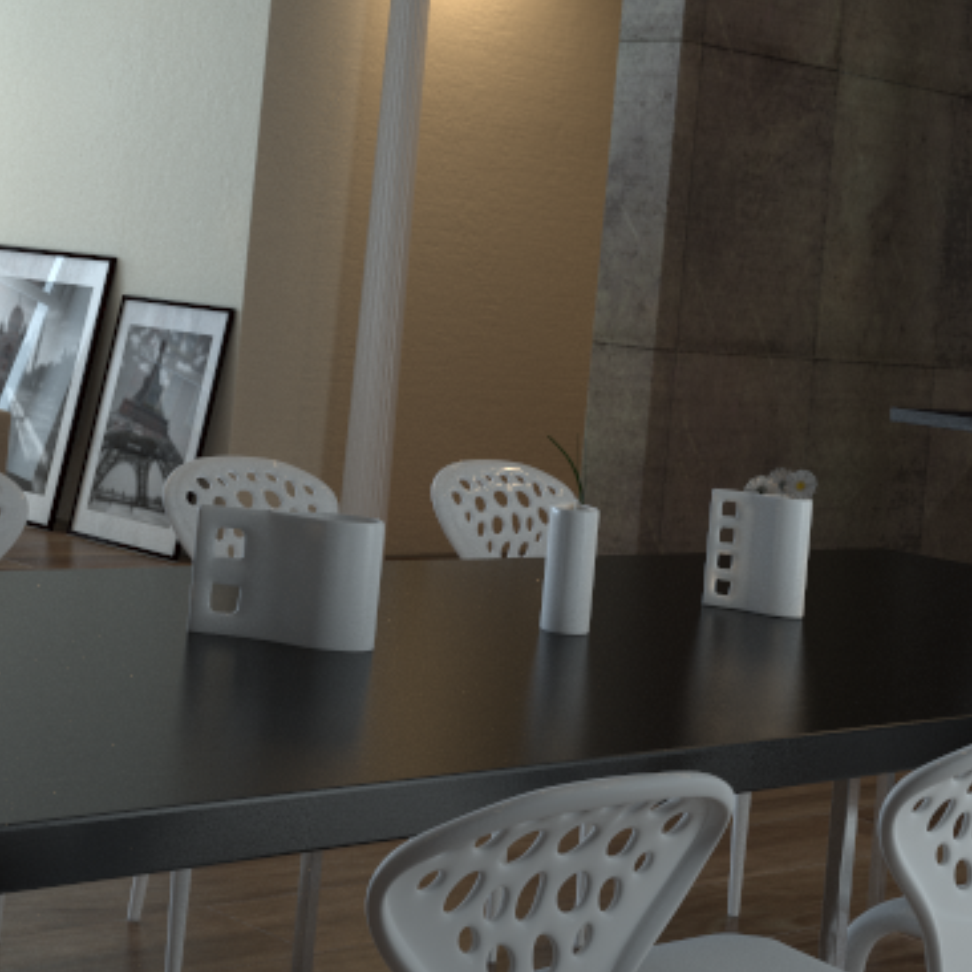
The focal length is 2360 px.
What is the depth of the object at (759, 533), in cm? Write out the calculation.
Edge pixels: (783, 467), (783, 618)
True size: about 24.2 cm
Apparent size = 618 - 467 = 151 px
Depth = focal length * true size / apparent size = 2360 * 24.2 / 151 = 378.2 cm
